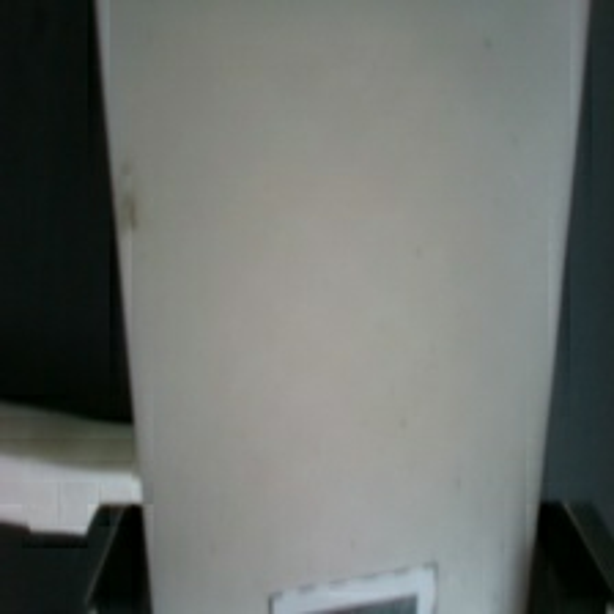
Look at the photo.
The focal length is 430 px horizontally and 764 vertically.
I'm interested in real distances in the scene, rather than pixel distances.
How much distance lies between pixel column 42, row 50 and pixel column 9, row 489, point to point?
12.6 cm
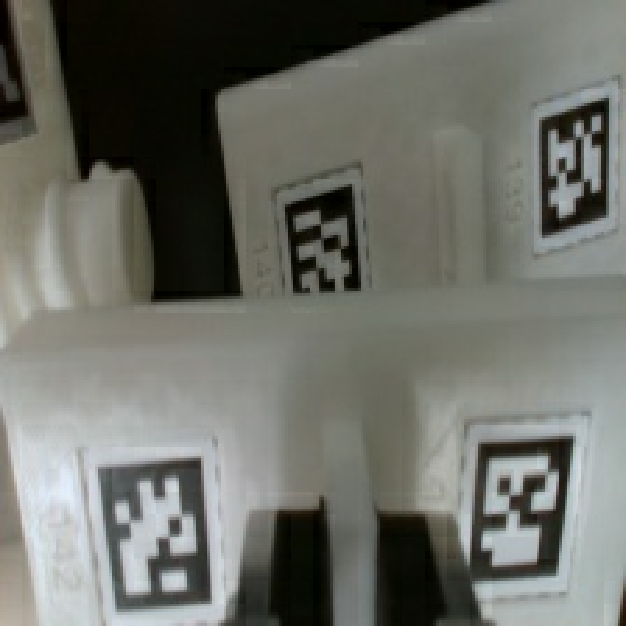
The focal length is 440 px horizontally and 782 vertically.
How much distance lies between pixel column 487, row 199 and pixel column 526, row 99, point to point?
1.9 cm
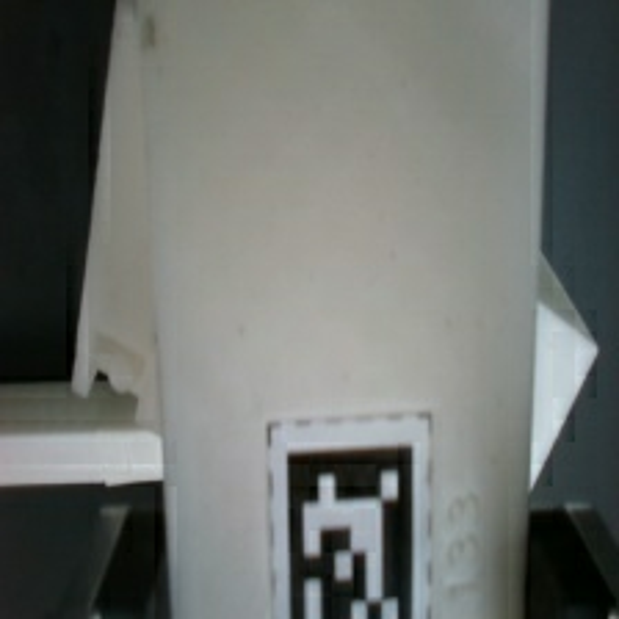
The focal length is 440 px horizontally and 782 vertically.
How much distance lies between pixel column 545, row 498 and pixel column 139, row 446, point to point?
26.0 cm
